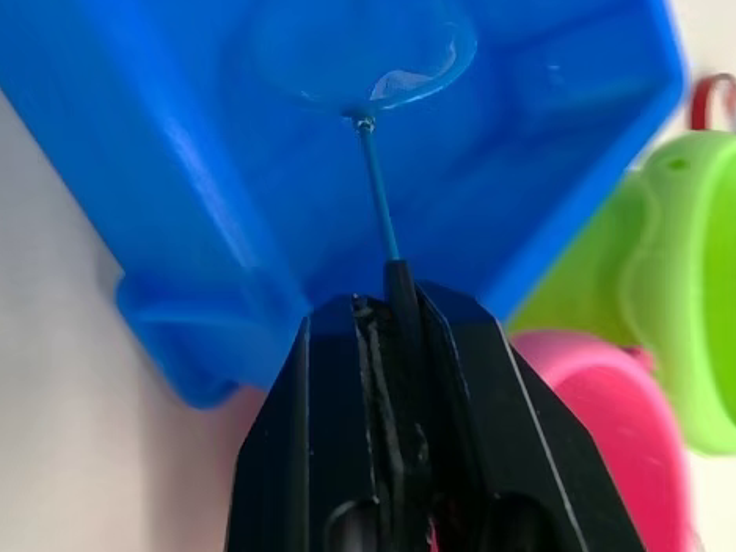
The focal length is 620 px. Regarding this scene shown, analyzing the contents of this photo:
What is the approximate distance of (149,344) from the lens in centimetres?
17.5

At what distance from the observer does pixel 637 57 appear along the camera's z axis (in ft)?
0.870

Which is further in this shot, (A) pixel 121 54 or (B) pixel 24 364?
(B) pixel 24 364

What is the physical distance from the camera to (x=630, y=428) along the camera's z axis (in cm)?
20.2

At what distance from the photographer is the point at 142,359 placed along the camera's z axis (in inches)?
7.03

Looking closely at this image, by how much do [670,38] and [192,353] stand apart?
0.229 metres

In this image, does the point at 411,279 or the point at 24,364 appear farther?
the point at 24,364

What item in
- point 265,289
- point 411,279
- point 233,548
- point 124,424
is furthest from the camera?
point 124,424

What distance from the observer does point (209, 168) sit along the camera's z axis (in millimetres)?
119

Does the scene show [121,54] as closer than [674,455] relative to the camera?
Yes

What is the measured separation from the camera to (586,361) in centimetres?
17.5

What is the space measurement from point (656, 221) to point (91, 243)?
207 millimetres

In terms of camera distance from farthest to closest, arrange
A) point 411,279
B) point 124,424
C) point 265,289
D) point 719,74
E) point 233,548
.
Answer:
point 719,74, point 124,424, point 265,289, point 411,279, point 233,548

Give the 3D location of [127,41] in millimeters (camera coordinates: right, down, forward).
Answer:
(-44, -43, 110)

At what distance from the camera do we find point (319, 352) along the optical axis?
0.072 metres

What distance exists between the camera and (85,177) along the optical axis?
0.156m

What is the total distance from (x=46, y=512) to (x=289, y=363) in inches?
5.03

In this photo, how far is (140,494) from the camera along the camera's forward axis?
0.579ft

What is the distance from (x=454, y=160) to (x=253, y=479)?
21.2 cm

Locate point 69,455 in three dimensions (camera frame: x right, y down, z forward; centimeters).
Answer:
(-8.2, 5.0, 16.4)

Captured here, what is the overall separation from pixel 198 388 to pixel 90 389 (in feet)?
0.102

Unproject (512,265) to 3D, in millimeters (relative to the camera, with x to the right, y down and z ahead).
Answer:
(41, -3, 179)

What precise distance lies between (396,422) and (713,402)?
234 millimetres
